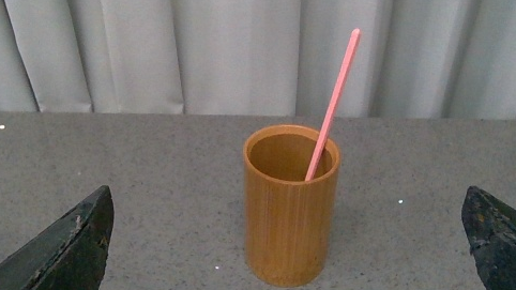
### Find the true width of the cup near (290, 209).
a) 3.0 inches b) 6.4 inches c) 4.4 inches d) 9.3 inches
a) 3.0 inches

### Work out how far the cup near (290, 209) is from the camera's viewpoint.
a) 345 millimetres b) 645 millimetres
a) 345 millimetres

